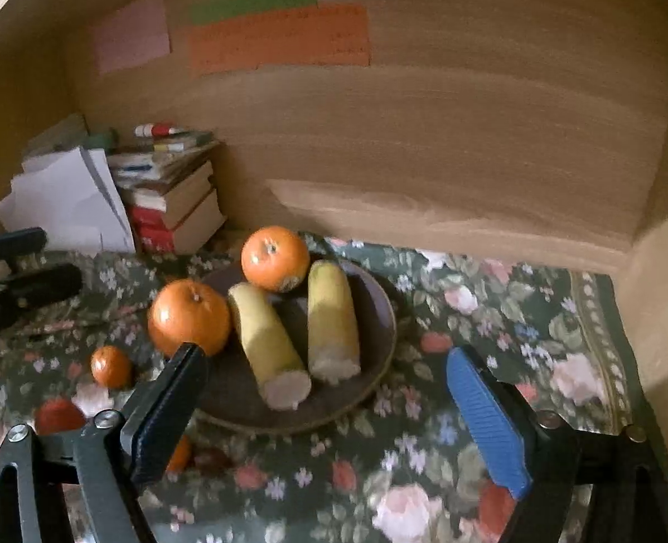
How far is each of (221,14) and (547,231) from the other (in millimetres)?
419

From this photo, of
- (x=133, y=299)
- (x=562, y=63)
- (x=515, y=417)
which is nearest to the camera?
(x=515, y=417)

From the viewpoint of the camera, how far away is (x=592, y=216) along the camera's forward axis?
0.29 metres

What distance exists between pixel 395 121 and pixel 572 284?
10.21 inches

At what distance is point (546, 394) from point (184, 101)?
482 millimetres

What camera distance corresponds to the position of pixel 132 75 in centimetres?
34.7

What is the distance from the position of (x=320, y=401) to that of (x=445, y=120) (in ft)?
0.87

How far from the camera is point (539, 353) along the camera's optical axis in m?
0.26

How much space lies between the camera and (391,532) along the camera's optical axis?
0.16 meters

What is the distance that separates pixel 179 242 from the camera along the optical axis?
1.206 ft

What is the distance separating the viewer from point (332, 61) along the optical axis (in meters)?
0.28

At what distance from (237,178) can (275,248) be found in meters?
0.16

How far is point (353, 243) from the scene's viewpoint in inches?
15.05

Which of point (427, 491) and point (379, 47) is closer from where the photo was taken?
point (427, 491)

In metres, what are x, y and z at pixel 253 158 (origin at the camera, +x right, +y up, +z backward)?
(-0.094, 0.132, -0.383)

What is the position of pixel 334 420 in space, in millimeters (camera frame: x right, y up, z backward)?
(1, -105, -228)

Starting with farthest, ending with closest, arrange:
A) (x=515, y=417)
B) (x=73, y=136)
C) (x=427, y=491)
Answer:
(x=73, y=136)
(x=427, y=491)
(x=515, y=417)

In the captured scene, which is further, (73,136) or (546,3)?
(73,136)

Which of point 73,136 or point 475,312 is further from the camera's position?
point 73,136

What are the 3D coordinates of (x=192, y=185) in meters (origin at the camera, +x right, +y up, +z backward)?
(-0.164, 0.098, -0.367)

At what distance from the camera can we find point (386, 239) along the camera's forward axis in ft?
1.28

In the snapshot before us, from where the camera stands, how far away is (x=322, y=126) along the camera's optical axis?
33.4cm

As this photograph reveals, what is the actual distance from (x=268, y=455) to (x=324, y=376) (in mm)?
70
